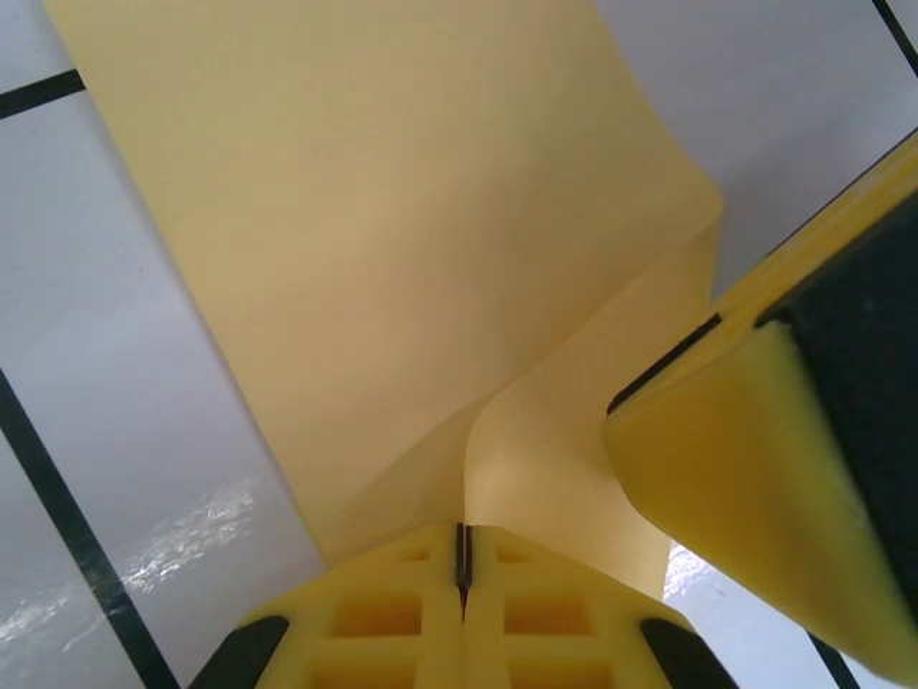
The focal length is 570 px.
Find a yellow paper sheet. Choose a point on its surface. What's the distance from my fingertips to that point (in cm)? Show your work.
Where the fingertips would meet: at (464, 554), depth: about 9.4 cm
Yellow paper sheet: at (399, 193), depth: about 10.3 cm
Ahead = object depth - fingertip depth = 10.3 - 9.4 = 0.9 cm
Right of the fingertips: about -1.2 cm
Down from the fingertips: about -6.2 cm
Straight-line distance = sqrt(ahead^2 + right^2 + down^2) = sqrt(0.9^2 + (-1.2)^2 + (-6.2)^2) = 6.4 cm
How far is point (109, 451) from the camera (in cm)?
8.7
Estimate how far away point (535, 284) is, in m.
0.11
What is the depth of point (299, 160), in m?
0.10
